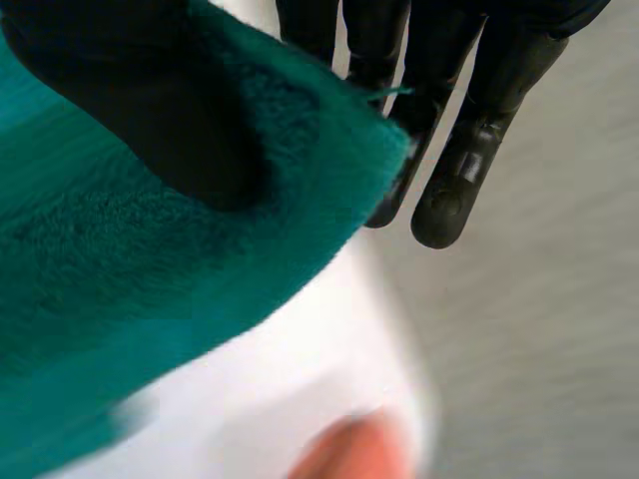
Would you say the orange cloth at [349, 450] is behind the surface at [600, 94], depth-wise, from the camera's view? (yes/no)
no
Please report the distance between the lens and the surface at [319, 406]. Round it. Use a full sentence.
The range from the camera to the surface at [319, 406] is 15 inches.
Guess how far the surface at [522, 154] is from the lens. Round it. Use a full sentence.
The z-distance from the camera to the surface at [522, 154] is 20 inches.
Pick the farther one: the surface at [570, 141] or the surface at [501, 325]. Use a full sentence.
Seen from the camera, of the surface at [570, 141] and the surface at [501, 325] the further one is the surface at [501, 325].
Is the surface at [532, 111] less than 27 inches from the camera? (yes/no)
yes
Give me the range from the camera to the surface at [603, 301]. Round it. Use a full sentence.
The estimated depth of the surface at [603, 301] from the camera is 20 inches.
